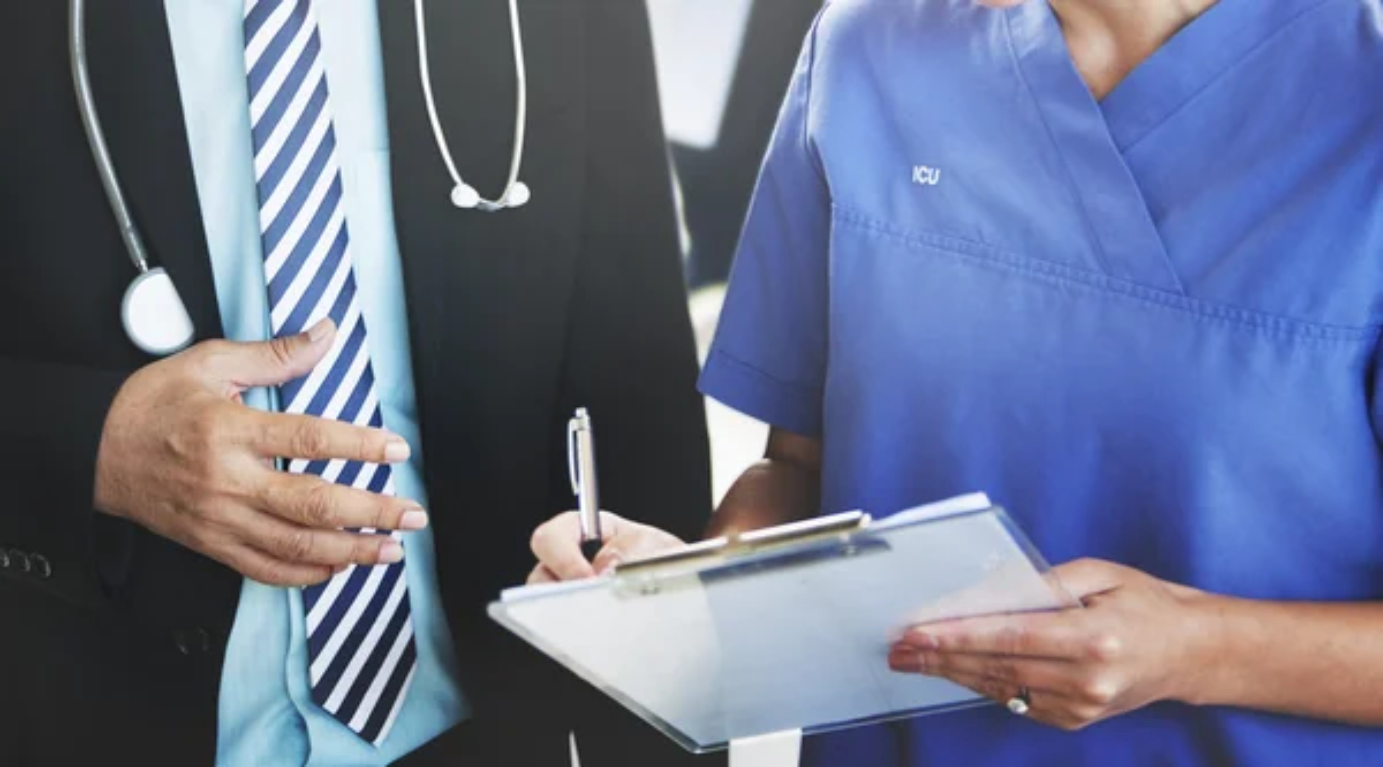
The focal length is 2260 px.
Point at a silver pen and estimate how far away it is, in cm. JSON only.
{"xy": [584, 480], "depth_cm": 119.2}
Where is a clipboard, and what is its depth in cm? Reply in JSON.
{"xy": [784, 618], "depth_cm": 103.4}
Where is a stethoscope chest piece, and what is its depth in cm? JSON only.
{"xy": [155, 314], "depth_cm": 116.9}
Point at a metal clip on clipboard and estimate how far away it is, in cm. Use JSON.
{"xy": [750, 553], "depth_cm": 96.8}
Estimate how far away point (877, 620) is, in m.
1.04
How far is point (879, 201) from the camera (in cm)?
118.4
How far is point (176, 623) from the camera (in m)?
1.22
